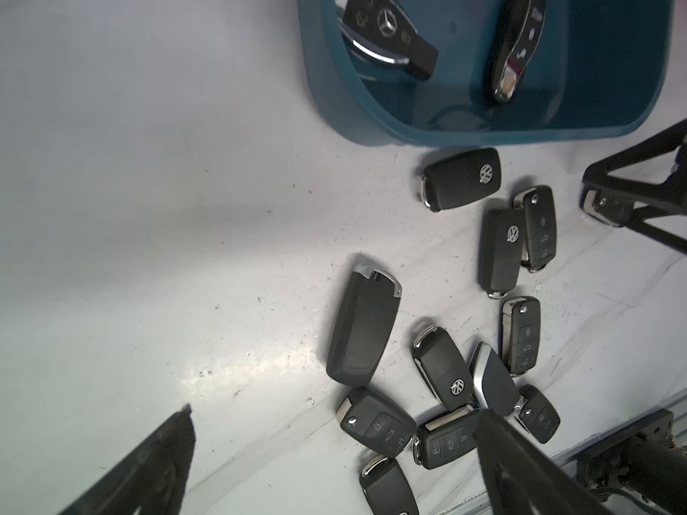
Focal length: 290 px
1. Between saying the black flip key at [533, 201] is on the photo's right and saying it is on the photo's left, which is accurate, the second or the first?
The first
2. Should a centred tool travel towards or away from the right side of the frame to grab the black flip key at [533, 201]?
Towards
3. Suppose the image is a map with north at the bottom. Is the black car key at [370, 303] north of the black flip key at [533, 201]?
Yes
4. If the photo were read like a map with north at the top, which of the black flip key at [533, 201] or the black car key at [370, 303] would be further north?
The black flip key
